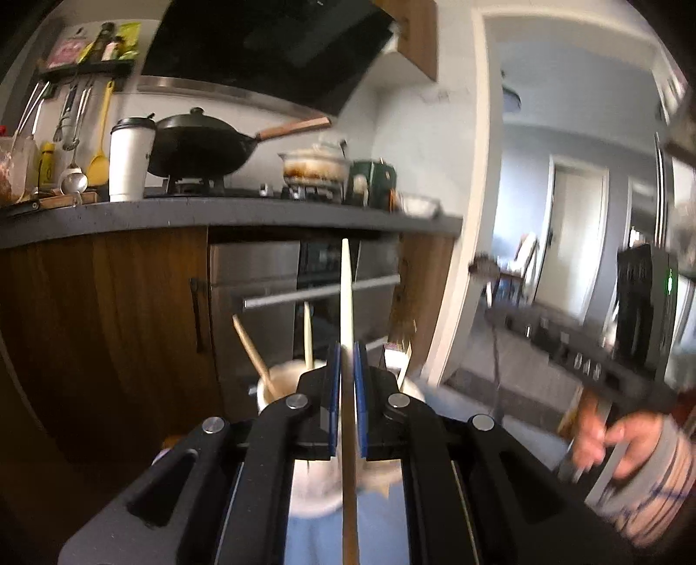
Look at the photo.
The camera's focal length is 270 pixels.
How far from the camera would you say the white ceramic utensil holder at (x=279, y=383) is? Approximately 21.0cm
how far is the wooden chopstick at (x=348, y=300) from the white ceramic utensil holder at (x=279, y=383) in real life Approximately 11.2cm
What is the distance between the camera and the wooden chopstick at (x=348, y=300)? Approximately 14.8cm
Can you tell me which is farther away, the spot at (x=387, y=492) or the spot at (x=328, y=311)? The spot at (x=328, y=311)
From the camera, how far is the spot at (x=412, y=274)? Approximately 94.4cm
In the actual world, the spot at (x=218, y=466) is how far from the spot at (x=296, y=512)? Approximately 22.4cm
